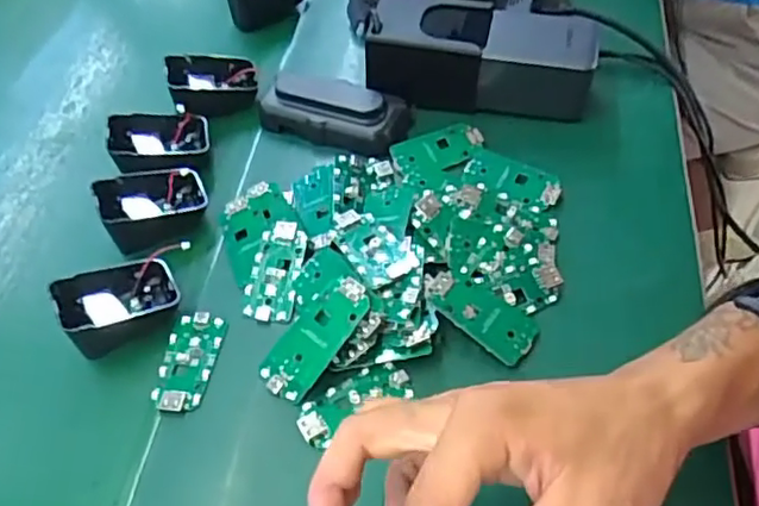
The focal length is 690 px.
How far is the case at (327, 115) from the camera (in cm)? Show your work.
Edge pixels: (259, 98), (408, 131)
Actual span ≈ 11.1 cm
Apparent span = √((408 - 259)² + (131 - 98)²) = 153 px
Distance from the camera = focal length × actual span / apparent span = 690 × 11.1 / 153 = 50.1 cm
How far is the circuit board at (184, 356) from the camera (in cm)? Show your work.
Edge pixels: (205, 311), (171, 414)
Actual span ≈ 6.2 cm
Apparent span = √((205 - 171)² + (414 - 311)²) = 108 px
Distance from the camera = focal length × actual span / apparent span = 690 × 6.2 / 108 = 39.6 cm
